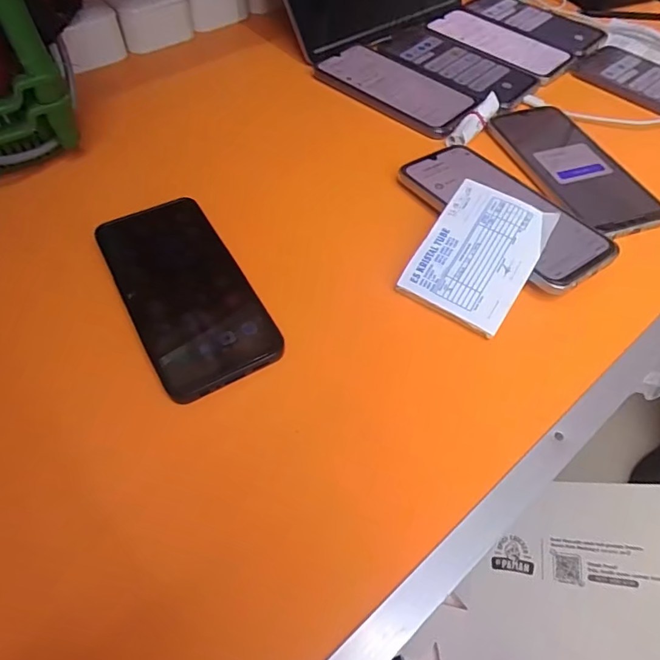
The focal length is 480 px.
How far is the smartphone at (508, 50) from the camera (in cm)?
55.5
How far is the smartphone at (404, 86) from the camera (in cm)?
48.3
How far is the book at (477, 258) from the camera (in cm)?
33.9
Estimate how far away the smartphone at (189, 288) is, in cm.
32.5
